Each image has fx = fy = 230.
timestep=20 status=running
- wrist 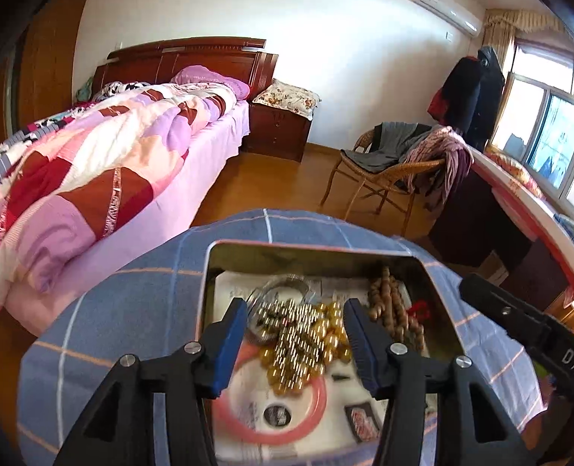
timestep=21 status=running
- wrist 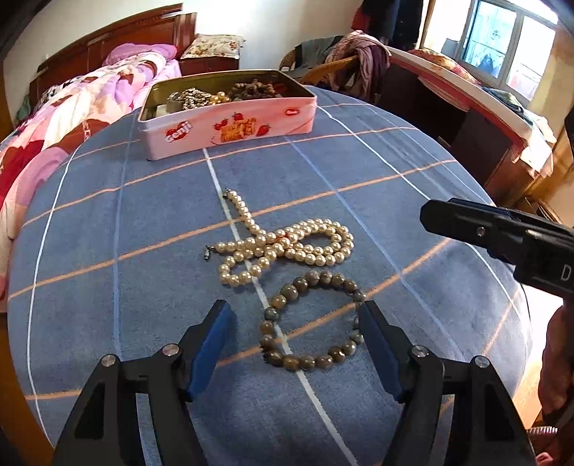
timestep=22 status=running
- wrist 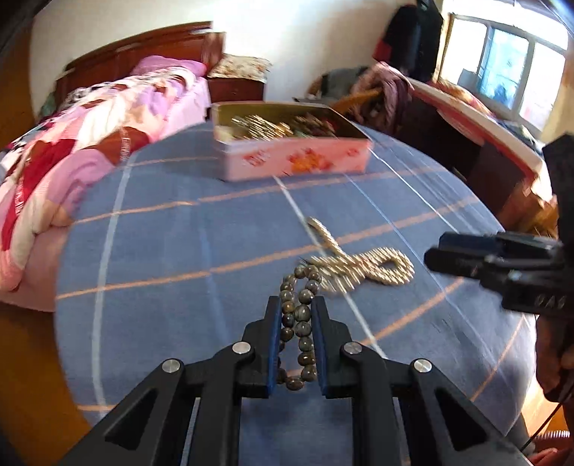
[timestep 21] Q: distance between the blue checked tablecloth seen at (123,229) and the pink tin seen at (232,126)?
0.147 m
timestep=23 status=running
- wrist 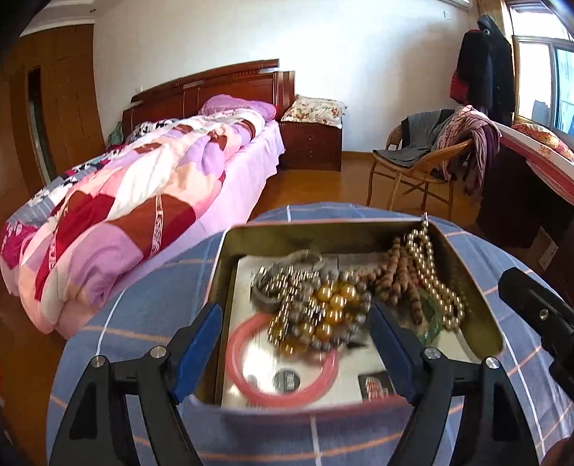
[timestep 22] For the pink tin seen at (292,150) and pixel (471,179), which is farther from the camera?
pixel (471,179)
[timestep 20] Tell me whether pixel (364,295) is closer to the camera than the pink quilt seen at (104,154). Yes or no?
yes
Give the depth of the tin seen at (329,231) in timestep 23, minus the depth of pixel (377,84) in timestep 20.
-1.613 m
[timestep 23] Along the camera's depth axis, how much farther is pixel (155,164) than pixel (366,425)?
0.557 m
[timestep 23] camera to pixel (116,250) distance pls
0.373 m
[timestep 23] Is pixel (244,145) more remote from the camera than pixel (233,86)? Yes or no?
no
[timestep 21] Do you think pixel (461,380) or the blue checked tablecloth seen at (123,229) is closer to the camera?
pixel (461,380)
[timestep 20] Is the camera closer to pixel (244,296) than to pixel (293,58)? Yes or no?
yes
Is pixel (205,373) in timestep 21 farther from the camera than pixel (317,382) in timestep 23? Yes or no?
no
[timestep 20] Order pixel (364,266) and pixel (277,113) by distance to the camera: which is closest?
pixel (364,266)
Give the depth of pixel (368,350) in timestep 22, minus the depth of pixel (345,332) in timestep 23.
-0.072 m
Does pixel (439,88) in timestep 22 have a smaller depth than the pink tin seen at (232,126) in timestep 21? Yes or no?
no
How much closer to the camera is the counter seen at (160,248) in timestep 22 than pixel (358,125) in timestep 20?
1.947 m
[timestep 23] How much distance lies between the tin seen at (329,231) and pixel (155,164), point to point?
0.700 m
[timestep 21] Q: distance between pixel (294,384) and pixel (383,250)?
0.111 m
